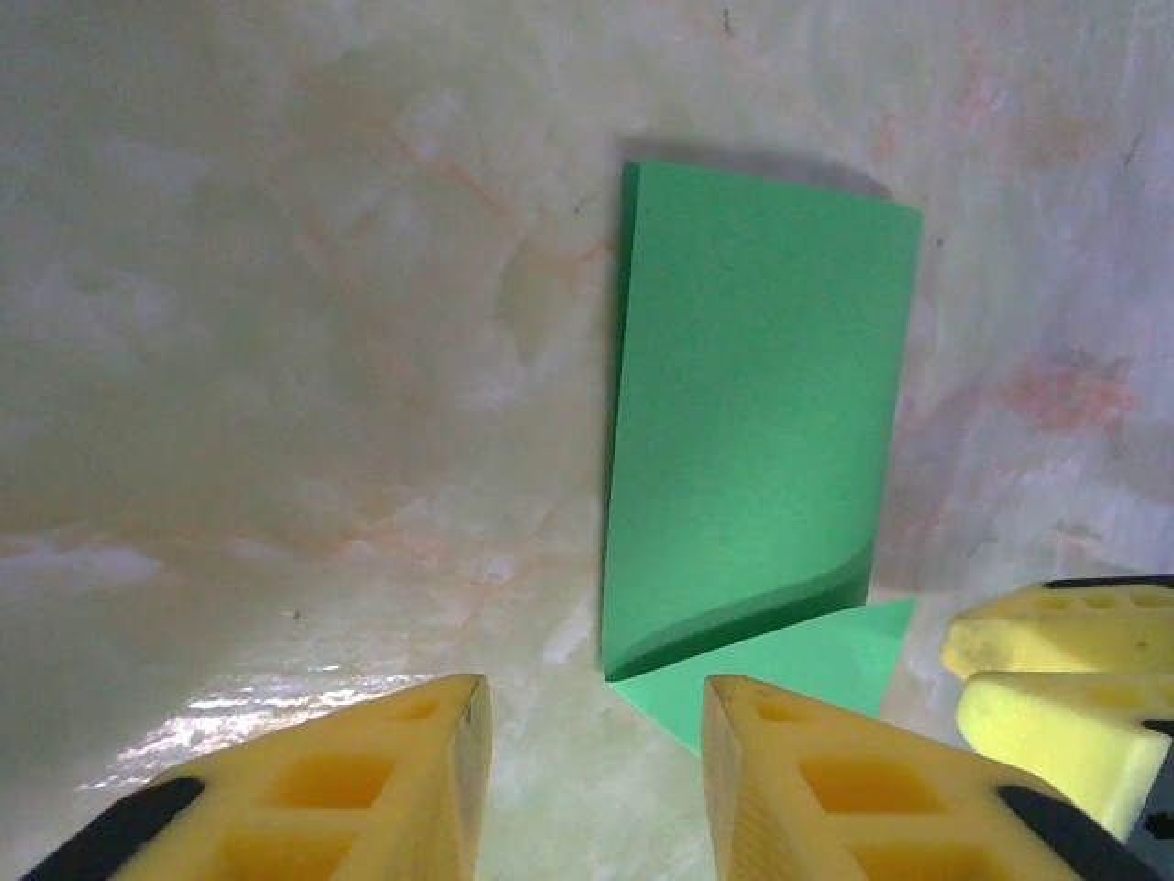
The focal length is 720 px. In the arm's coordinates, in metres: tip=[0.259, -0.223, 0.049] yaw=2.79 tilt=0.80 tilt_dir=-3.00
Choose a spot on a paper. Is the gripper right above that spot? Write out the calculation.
Paper: at (762, 406)
Where the gripper would land: (451, 587)
Error right in the image ≈ 0.081 m
Error up in the image ≈ 0.026 m
Image right, in the arm's axes = (cos(yaw), sin(yaw)) = (cos(2.79), sin(2.79)) = (-0.939, 0.344)
Image up, in the arm's axes = (-sin(yaw), cos(yaw)) = (-0.344, -0.939)
Move = error right × image right + error up × image up = 0.081 × (-0.939, 0.344) + 0.026 × (-0.344, -0.939) = (-0.085, 0.003) m
New position = tip + move = (0.259, -0.223) + (-0.085, 0.003) = (0.174, -0.220) m
Distance to move = √((-0.085)² + 0.003²) = 0.085 m
Lined up (within 0.02 m)? 0.085 ≥ 0.02, so no
